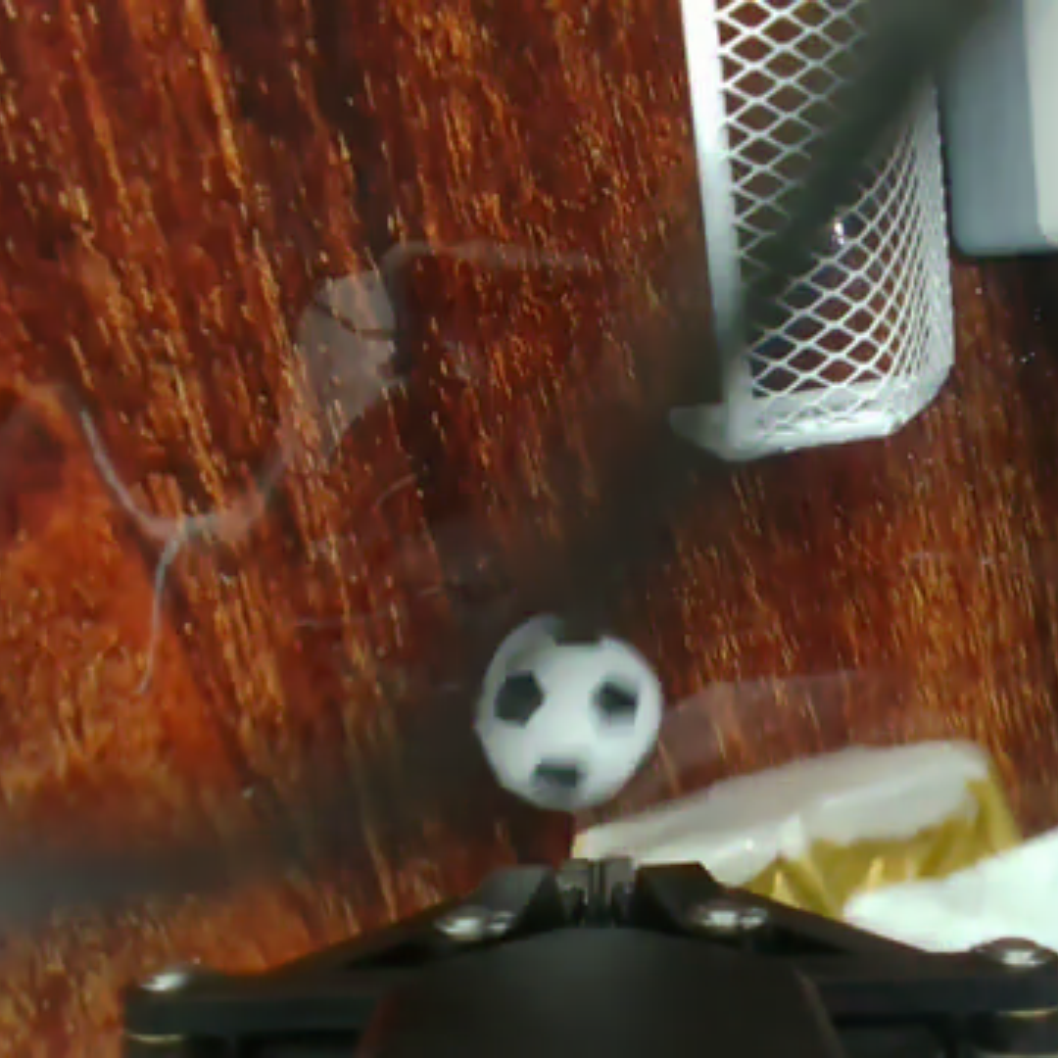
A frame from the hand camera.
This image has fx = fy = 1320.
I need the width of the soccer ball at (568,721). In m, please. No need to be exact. Approximately 0.04m.
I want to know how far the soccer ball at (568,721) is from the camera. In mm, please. Approximately 275mm.
